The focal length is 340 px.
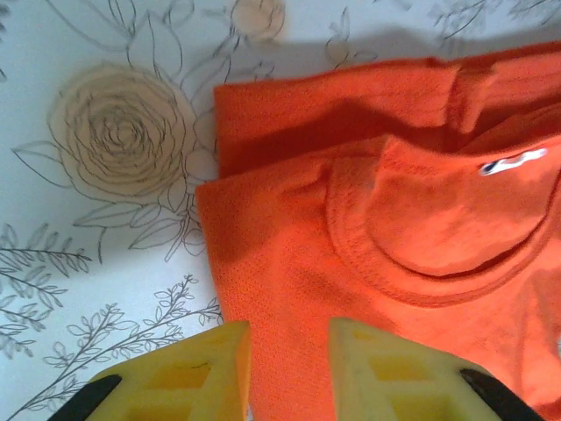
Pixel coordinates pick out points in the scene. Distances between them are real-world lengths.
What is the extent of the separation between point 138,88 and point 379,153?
0.077m

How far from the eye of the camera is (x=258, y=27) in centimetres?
11.1

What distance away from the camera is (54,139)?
0.094 metres

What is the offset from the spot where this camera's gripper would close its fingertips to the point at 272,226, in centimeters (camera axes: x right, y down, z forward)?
(-0.6, -2.9, 2.1)

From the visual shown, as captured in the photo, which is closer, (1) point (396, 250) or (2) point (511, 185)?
(1) point (396, 250)

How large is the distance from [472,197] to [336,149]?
8.0 cm

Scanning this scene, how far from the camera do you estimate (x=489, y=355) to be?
18.5 cm

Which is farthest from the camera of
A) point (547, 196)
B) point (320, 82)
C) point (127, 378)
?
point (547, 196)

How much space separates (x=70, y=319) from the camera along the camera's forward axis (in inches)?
4.25

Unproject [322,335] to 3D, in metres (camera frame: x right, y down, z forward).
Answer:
(0.016, 0.050, 0.138)

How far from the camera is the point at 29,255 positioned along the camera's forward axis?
0.324 feet

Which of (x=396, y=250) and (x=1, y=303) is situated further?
(x=396, y=250)

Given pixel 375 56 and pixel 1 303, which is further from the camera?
pixel 375 56

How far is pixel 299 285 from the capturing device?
0.129 metres

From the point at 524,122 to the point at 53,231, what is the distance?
19.2 cm

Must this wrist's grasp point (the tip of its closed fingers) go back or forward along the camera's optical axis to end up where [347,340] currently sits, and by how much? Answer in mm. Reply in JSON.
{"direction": "back", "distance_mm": 18}

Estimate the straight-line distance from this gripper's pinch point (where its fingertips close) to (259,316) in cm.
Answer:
3.1

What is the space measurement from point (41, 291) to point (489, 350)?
0.686 ft

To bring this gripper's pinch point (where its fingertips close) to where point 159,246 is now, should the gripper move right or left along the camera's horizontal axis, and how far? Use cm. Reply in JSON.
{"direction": "left", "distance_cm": 4.3}

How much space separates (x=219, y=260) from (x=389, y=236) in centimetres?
6.7

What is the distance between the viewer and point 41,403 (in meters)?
0.110

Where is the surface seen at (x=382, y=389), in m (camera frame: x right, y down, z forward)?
(0.017, 0.031, 0.058)

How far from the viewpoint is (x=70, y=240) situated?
0.102m

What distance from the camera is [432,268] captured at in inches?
5.90

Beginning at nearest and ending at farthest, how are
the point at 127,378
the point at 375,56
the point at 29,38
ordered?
the point at 127,378 < the point at 29,38 < the point at 375,56

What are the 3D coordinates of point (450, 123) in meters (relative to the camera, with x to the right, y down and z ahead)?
(0.068, -0.036, 0.138)

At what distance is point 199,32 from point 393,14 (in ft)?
0.255
